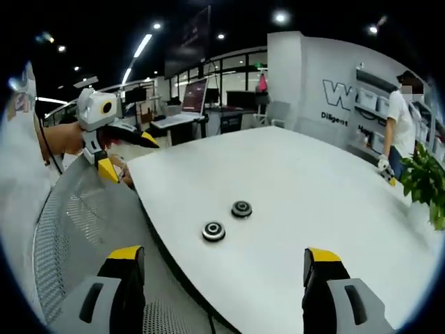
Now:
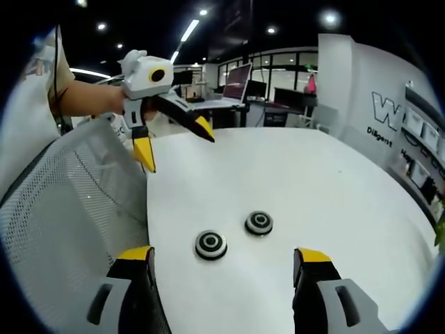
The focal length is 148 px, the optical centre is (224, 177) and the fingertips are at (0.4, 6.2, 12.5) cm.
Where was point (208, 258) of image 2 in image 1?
[213, 240]
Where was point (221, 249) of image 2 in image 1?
[221, 232]
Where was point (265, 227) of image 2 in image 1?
[246, 210]
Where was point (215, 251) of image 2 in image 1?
[218, 234]
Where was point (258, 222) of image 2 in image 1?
[241, 208]
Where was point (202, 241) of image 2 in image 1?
[207, 228]
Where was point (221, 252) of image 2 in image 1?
[222, 234]
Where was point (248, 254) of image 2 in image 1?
[241, 232]
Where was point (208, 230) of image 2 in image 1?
[210, 221]
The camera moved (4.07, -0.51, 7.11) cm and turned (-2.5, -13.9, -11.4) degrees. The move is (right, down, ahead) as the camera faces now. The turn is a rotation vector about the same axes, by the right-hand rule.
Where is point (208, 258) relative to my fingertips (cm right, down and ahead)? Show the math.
Match in image 1: (213, 240)
Lens distortion: large, but it has little effect on this depth
With the camera's turn undone = (213, 240) rotated by (2.5, 13.9, 11.4) degrees = (237, 233)
Parallax in x = 237 - 208 = 29 px
Pixels from centre = 237 - 224 = 13 px
Depth = (focal length * move right - pixels from centre * move ahead) / parallax = (148 * 4.07 - 13 * 7.11) / 29 = (602.36 - 92.43) / 29 = 509.93 / 29 = 17.6 cm
Right of the camera ~ -2.2 cm
Down from the camera ~ 10.9 cm
From the fingertips = (right, down, depth) - fingertips = (-2.2, 10.9, 17.6) - (0.4, 6.2, 12.5) = (-2.6, 4.7, 5.1) cm
Is that point where the fingertips would close? no
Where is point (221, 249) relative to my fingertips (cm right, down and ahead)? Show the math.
Match in image 1: (221, 232)
Lens distortion: small
With the camera's turn undone = (221, 232) rotated by (2.5, 13.9, 11.4) degrees = (247, 227)
Parallax in x = 247 - 221 = 26 px
Pixels from centre = 247 - 224 = 23 px
Depth = (focal length * move right - pixels from centre * move ahead) / parallax = (148 * 4.07 - 23 * 7.11) / 26 = (602.36 - 163.53) / 26 = 438.83 / 26 = 16.9 cm
Right of the camera ~ -0.4 cm
Down from the camera ~ 9.1 cm
From the fingertips = (right, down, depth) - fingertips = (-0.4, 9.1, 16.9) - (0.4, 6.2, 12.5) = (-0.8, 2.9, 4.4) cm
Is that point where the fingertips would close? no
